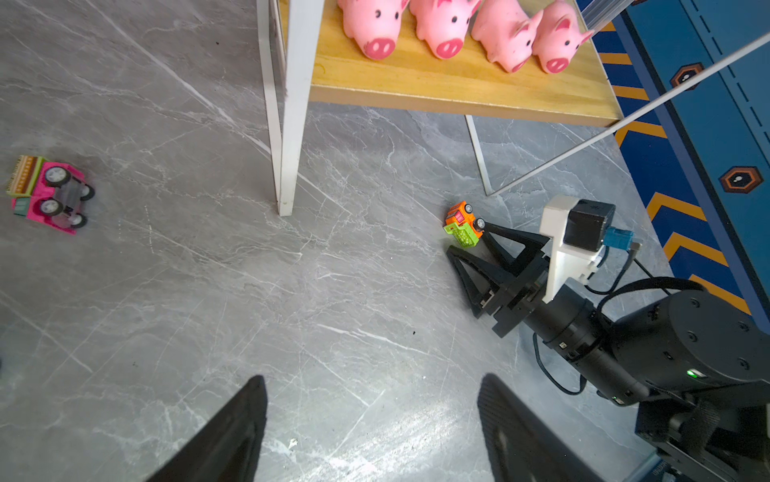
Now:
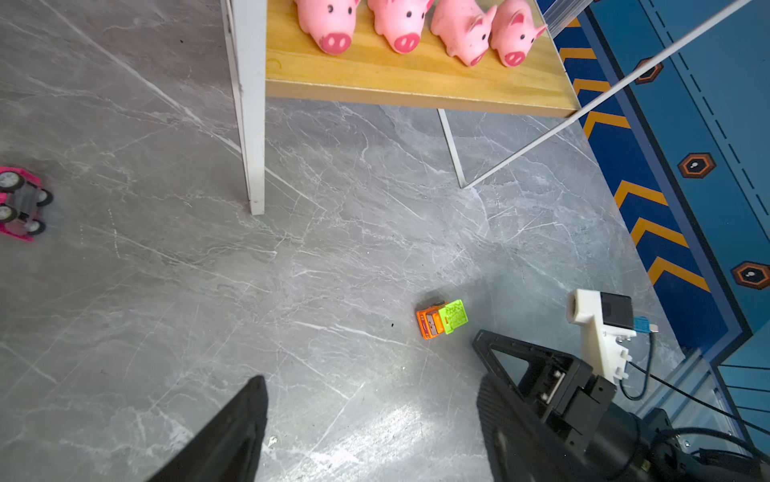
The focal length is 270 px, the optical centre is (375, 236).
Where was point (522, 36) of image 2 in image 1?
[567, 42]
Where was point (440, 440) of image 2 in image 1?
[459, 453]
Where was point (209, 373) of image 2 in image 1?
[234, 371]
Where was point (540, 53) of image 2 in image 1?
[582, 60]
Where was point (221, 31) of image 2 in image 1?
[255, 33]
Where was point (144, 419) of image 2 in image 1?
[171, 413]
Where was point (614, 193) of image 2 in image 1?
[646, 205]
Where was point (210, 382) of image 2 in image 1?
[235, 380]
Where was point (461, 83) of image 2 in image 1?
[501, 90]
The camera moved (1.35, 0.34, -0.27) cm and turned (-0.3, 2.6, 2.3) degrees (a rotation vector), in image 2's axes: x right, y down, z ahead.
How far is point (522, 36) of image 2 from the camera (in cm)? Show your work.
Match in image 1: (567, 42)
Lens distortion: small, but non-square pixels can throw off triangulation
Estimated depth ≈ 20.3 cm
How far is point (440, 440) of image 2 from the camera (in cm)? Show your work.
Match in image 1: (459, 453)
Lens distortion: small, but non-square pixels can throw off triangulation
Estimated depth ≈ 28.6 cm
